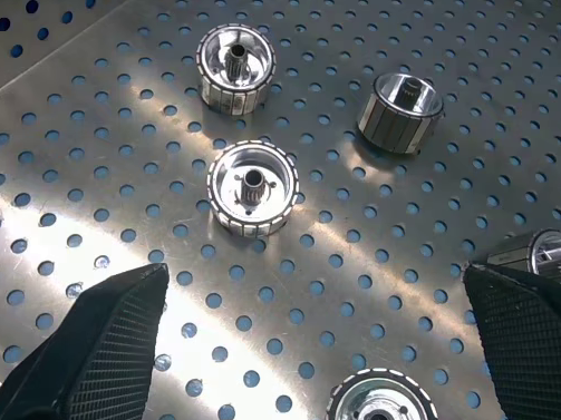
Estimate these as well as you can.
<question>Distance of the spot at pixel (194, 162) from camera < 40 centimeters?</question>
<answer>yes</answer>
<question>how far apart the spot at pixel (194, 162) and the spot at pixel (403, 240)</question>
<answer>about 11.0 centimeters</answer>
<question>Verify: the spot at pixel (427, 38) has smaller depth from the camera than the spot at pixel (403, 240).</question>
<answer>no</answer>
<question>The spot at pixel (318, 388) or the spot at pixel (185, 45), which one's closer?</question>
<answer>the spot at pixel (318, 388)</answer>
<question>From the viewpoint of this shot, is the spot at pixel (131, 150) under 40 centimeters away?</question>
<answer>yes</answer>
